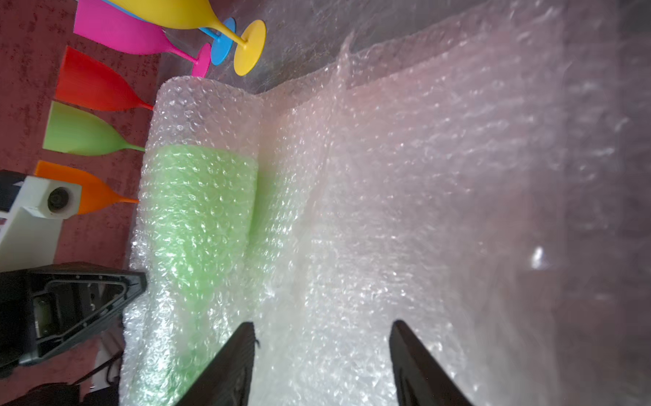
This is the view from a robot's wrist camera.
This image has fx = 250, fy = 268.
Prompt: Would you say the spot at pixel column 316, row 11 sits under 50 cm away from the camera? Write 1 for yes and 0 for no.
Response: 1

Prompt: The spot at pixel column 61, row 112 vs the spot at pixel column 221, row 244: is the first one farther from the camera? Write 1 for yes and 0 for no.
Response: 1

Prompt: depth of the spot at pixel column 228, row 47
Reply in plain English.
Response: The estimated depth of the spot at pixel column 228, row 47 from the camera is 38.4 cm.

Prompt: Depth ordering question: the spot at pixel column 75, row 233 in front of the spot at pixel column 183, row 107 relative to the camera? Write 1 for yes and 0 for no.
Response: 0

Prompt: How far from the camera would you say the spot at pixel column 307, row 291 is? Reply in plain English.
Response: In this image, the depth of the spot at pixel column 307, row 291 is roughly 18.4 cm.

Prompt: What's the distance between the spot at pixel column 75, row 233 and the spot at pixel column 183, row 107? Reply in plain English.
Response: Straight-line distance, the spot at pixel column 75, row 233 to the spot at pixel column 183, row 107: 62.8 cm.

